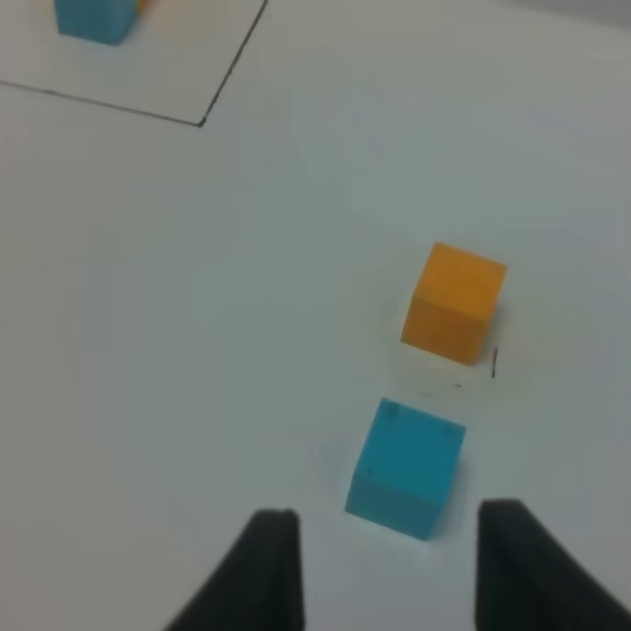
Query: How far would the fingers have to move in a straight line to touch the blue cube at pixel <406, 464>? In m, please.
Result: 0.243 metres
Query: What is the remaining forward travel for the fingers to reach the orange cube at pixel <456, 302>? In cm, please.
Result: 29.1 centimetres
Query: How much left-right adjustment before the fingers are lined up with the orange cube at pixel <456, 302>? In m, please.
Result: Right 0.058 metres
